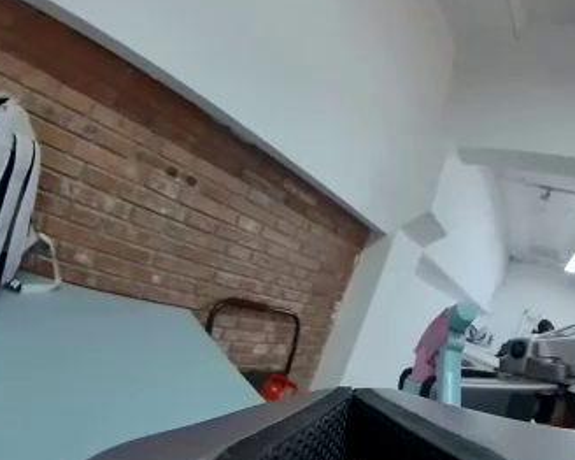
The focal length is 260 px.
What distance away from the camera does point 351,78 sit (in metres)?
1.10

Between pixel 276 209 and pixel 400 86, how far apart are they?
0.98m

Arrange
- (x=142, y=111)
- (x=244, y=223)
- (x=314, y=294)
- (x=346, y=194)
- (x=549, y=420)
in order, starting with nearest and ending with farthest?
1. (x=549, y=420)
2. (x=142, y=111)
3. (x=244, y=223)
4. (x=346, y=194)
5. (x=314, y=294)

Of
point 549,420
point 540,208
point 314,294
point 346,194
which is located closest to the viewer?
point 549,420

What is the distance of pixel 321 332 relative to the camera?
4.951 ft

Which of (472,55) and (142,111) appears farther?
(472,55)

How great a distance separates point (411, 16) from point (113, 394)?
2.07 m

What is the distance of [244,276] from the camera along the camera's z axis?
113.1cm

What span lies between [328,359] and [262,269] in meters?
0.78

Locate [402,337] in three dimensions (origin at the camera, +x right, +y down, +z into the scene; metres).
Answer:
(1.072, 1.031, 2.222)

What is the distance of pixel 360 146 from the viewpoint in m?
1.21

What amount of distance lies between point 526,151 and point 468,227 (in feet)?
4.77

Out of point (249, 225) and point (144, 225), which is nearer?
point (144, 225)

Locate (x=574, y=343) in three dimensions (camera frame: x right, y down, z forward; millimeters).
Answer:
(213, 83, 116)

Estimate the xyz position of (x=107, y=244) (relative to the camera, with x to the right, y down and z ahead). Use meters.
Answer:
(-0.579, 0.036, 0.807)

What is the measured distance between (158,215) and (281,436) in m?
0.94

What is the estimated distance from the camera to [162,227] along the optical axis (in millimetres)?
908

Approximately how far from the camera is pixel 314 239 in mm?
1349

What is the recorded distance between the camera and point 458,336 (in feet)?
0.40

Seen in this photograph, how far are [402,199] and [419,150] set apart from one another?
1.191ft

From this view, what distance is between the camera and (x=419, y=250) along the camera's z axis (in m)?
1.68

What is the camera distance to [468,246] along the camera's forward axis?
2493 mm

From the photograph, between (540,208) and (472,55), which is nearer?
(472,55)
